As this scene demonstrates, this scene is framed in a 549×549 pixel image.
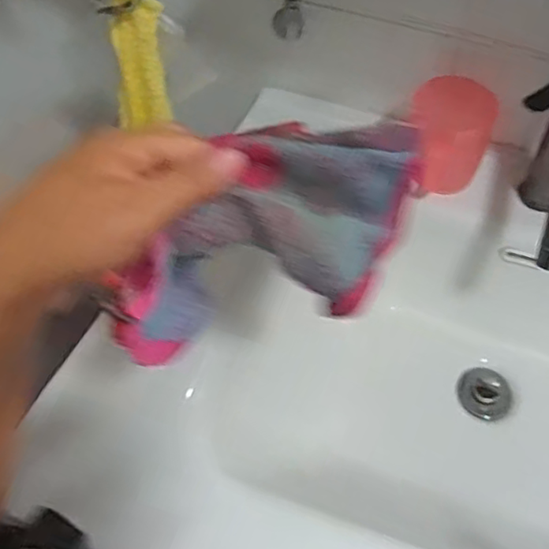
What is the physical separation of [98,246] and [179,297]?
0.144ft

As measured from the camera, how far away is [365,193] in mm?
321

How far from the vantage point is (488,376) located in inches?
26.50

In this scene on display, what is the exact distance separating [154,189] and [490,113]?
0.418 metres

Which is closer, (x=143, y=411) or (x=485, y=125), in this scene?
(x=143, y=411)

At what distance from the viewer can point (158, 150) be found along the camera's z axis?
295 millimetres

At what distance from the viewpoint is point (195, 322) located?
0.312m

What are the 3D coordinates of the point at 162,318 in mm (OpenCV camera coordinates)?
(-49, 18, 291)

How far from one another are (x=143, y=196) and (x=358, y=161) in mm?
112

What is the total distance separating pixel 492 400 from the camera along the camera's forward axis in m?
0.652

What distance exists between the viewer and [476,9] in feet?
1.822

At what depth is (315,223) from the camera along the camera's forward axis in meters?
0.297

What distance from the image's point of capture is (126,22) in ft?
1.682

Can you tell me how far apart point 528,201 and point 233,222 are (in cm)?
45.5

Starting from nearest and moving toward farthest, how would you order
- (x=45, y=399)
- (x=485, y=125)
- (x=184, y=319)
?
(x=184, y=319) → (x=45, y=399) → (x=485, y=125)

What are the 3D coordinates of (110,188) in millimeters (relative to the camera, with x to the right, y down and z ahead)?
(-71, -40, 276)

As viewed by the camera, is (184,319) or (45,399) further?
(45,399)

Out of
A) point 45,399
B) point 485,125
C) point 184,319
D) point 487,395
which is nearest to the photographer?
point 184,319

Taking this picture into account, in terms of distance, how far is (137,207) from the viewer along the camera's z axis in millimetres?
281

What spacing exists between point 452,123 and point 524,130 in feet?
0.293

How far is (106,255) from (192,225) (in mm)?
42

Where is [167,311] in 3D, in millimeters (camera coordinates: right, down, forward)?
(-48, 15, 293)

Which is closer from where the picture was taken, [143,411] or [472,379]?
[143,411]
